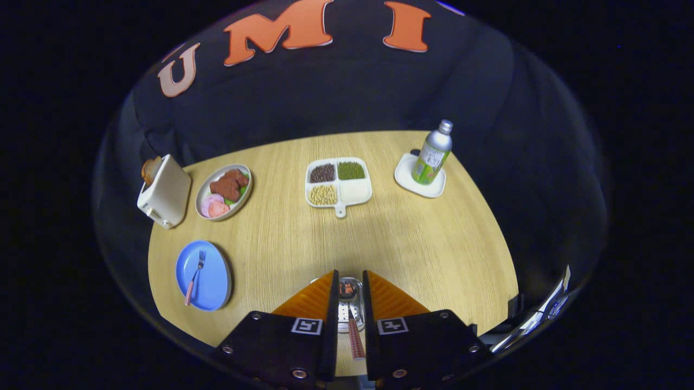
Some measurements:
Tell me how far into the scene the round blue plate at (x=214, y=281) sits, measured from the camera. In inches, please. 10.6 inches
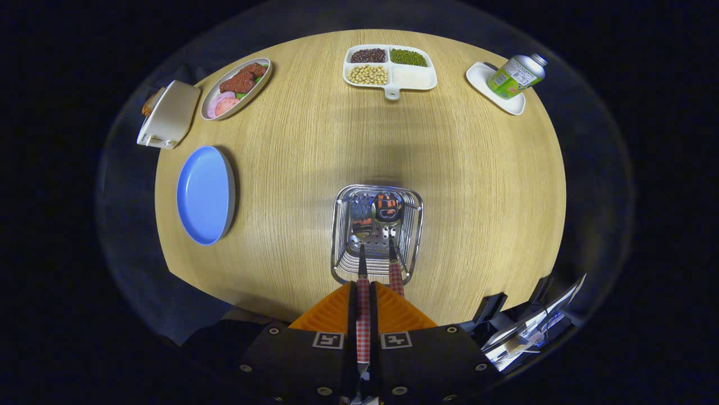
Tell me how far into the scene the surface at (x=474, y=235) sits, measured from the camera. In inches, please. 9.6 inches
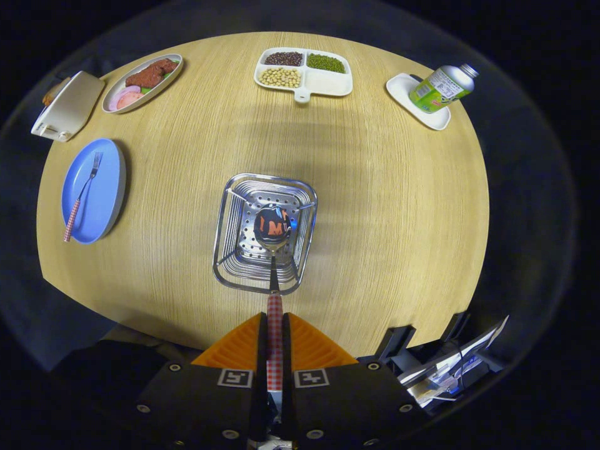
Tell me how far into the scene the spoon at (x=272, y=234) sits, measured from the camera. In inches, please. 9.5 inches
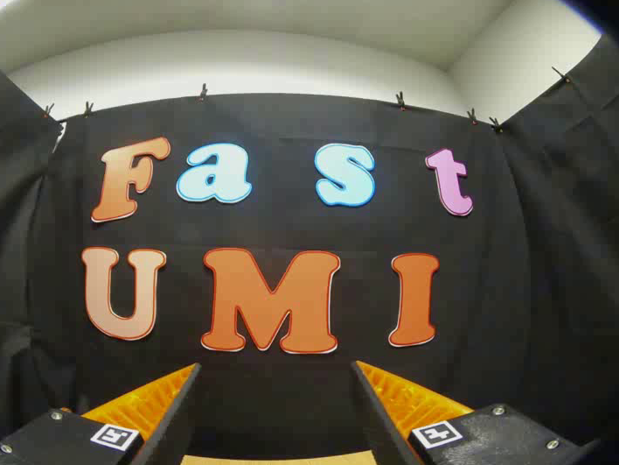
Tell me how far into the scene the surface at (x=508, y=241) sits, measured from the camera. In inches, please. 33.0 inches
